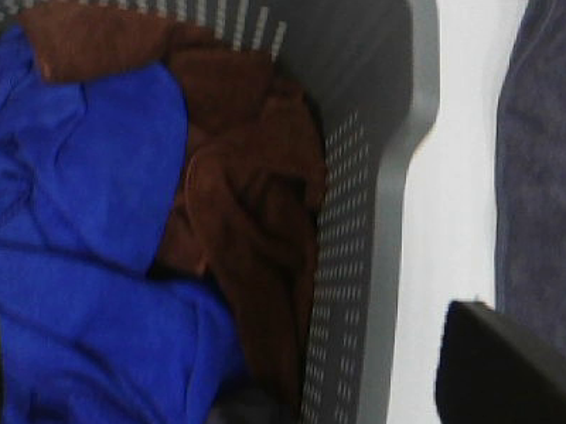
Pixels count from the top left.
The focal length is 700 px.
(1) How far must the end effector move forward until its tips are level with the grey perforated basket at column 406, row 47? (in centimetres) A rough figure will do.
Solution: 15
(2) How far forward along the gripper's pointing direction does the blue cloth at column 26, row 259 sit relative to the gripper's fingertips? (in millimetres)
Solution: 194
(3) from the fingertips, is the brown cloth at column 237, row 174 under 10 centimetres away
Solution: No.
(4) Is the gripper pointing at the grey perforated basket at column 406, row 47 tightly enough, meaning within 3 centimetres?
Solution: No.
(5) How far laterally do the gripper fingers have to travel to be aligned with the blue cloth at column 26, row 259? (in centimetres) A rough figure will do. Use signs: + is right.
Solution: -9
